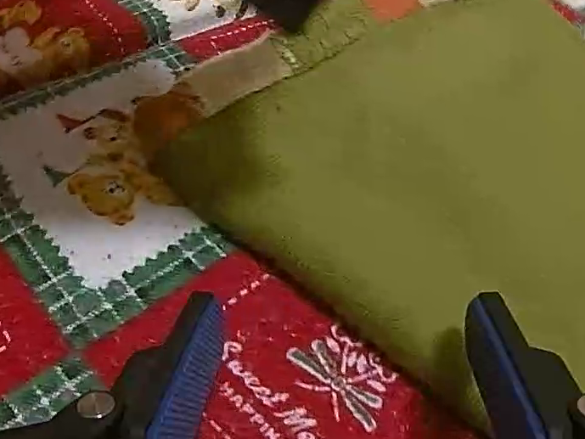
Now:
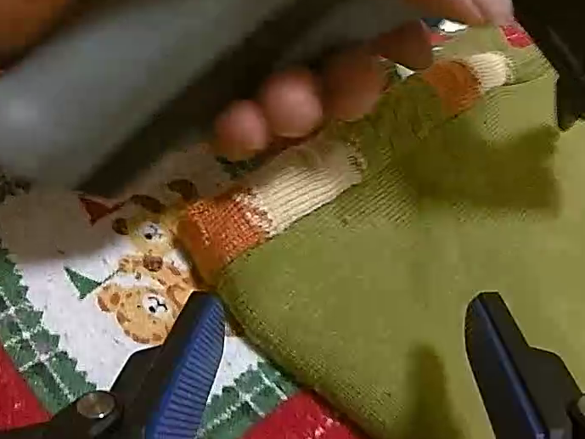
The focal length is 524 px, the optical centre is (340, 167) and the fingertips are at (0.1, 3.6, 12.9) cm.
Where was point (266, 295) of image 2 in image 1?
[206, 173]
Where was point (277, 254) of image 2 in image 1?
[214, 137]
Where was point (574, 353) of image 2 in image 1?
[556, 246]
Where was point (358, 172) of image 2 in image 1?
[288, 66]
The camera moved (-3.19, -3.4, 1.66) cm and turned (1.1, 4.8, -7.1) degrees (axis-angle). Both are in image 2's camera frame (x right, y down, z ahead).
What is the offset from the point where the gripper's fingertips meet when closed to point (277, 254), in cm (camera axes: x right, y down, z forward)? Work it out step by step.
Same point in image 1: (214, 137)
Lens distortion: small
Corrected for the turn = (214, 137) rotated by (-1.1, -4.8, 7.1) degrees = (171, 128)
Parallax in y = 128 - 254 = -126 px
Pixels from centre = 128 - 167 = -39 px
Depth = (focal length * move down - pixels from centre * move ahead) / parallax = (524 * (-3.4) - (-39) * 1.66) / (-126) = (-1781.6 - (-64.74)) / (-126) = -1716.86 / (-126) = 13.6 cm
Right of the camera = (x - centre x) * depth / focal length = (277 - 340) * 13.6 / 524 = -1.6 cm
Down from the camera = (y - centre y) * depth / focal length = (254 - 167) * 13.6 / 524 = 2.3 cm
From the fingertips = (right, down, depth) - fingertips = (-1.6, 2.3, 13.6) - (0.1, 3.6, 12.9) = (-1.7, -1.3, 0.7) cm
Is that point where the fingertips would close? maybe
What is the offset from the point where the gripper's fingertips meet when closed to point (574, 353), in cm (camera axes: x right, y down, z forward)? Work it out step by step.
Same point in image 1: (556, 246)
Lens distortion: too large to triangulate
Depth by eye ≈ 15.2 cm
Right of the camera ≈ 7.7 cm
Down from the camera ≈ 6.1 cm
From the fingertips = (right, down, depth) - fingertips = (7.7, 6.1, 15.2) - (0.1, 3.6, 12.9) = (7.6, 2.5, 2.3) cm
Is that point where the fingertips would close? no
